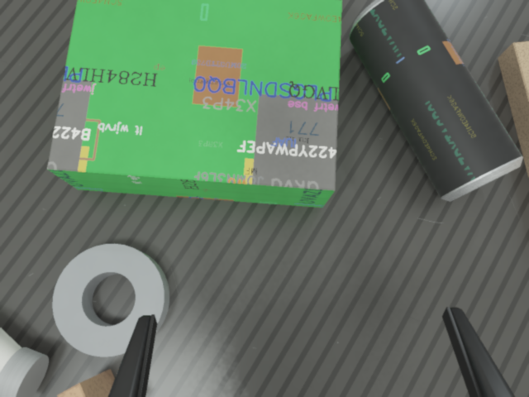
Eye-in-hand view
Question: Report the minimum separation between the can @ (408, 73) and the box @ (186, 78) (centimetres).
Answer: 1.0

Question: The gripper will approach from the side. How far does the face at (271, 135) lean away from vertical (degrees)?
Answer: 90

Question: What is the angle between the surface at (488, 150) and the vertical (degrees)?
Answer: 86

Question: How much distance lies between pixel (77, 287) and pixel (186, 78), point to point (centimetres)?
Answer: 14.2

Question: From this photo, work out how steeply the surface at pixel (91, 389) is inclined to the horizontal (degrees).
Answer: 90

